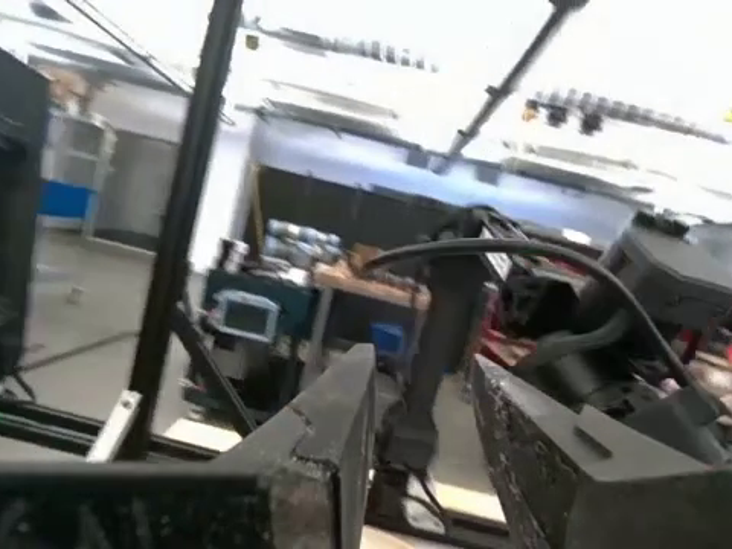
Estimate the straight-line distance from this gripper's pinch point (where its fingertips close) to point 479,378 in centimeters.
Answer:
1.6

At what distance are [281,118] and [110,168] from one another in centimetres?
174.1

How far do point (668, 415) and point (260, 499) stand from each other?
0.253 m

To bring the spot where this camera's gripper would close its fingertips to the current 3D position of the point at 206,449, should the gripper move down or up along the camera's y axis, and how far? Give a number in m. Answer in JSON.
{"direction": "down", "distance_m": 0.243}

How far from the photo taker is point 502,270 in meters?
0.409

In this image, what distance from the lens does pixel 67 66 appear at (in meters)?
4.531

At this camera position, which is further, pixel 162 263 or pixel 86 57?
pixel 86 57

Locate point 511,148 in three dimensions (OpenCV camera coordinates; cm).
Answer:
(140.5, -121.2, 473.9)

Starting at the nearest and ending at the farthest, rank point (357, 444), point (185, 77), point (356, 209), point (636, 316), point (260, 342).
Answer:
point (357, 444) → point (636, 316) → point (260, 342) → point (356, 209) → point (185, 77)

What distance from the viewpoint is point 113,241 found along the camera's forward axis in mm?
4887

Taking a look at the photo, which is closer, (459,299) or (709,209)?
(459,299)

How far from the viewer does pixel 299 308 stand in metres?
2.736

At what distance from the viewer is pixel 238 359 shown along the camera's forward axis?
9.215 ft

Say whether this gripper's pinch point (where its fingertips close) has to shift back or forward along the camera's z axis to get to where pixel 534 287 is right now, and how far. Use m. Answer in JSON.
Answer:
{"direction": "forward", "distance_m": 0.230}

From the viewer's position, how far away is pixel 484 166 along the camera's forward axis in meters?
4.821

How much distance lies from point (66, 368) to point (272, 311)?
1445 millimetres

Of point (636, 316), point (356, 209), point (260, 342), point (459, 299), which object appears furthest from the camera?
point (356, 209)

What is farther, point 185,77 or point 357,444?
point 185,77

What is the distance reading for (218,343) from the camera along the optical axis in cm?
279.7

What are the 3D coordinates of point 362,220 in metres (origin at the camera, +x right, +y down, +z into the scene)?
(-0.031, -0.461, 4.212)

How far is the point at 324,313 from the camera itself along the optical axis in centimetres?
281.7

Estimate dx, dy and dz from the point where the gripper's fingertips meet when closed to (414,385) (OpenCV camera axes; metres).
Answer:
(0.052, 0.127, 0.540)

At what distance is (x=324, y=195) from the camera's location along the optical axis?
13.958ft

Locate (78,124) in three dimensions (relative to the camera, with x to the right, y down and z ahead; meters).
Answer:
(-2.696, -1.409, 4.605)

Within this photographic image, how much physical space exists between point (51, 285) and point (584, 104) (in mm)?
4700

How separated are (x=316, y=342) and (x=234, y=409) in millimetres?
2243

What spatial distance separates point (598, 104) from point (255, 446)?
4269mm
